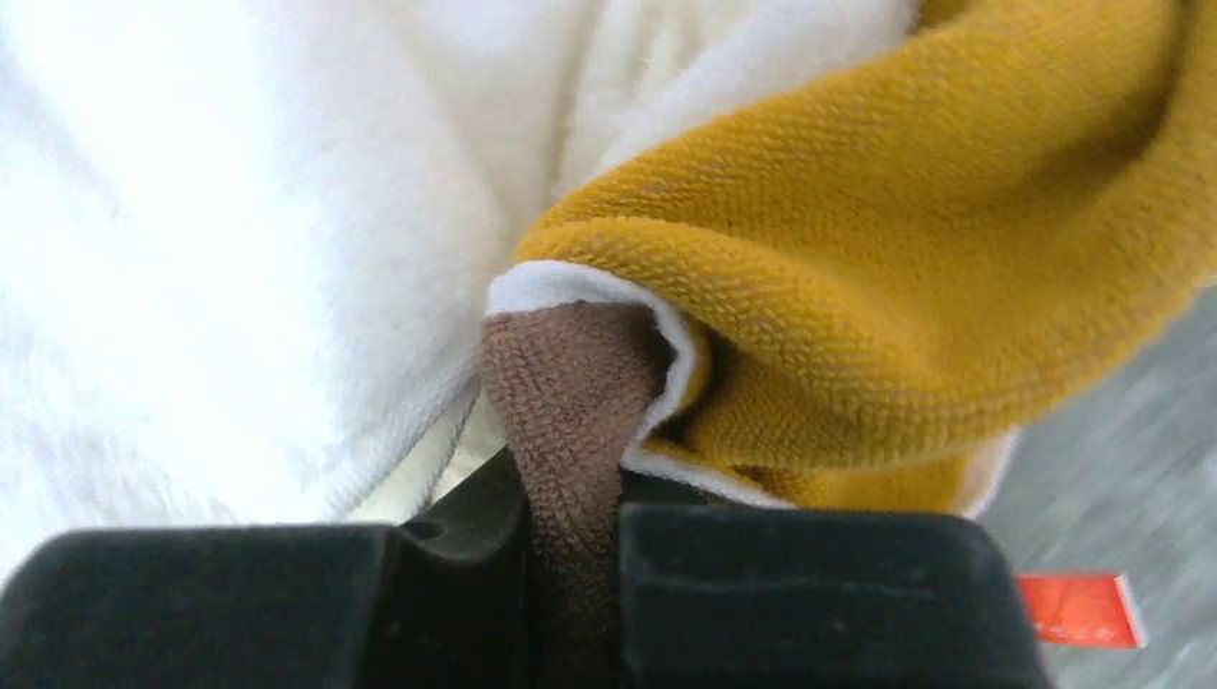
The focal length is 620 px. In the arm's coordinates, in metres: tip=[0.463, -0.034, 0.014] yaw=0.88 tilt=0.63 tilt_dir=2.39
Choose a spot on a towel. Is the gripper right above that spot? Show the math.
Towel: at (880, 261)
Spot straight below the gripper: (595, 419)
Offset right in the picture: about 0.047 m
Offset up in the picture: about 0.042 m
Picture right, in the arm's axes = (cos(yaw), sin(yaw)) = (cos(0.88), sin(0.88)) = (0.637, 0.771)
Picture up, in the arm's axes = (-sin(yaw), cos(yaw)) = (-0.771, 0.637)
Move = offset right * picture right + offset up * picture up = 0.047 * (0.637, 0.771) + 0.042 * (-0.771, 0.637) = (-0.002, 0.063) m
Target = tip + move = (0.463, -0.034) + (-0.002, 0.063) = (0.461, 0.029) m
Distance to move = sqrt((-0.002)^2 + 0.063^2) = 0.063 m
Lined up (within 0.02 m)? 0.063 >= 0.02, so no
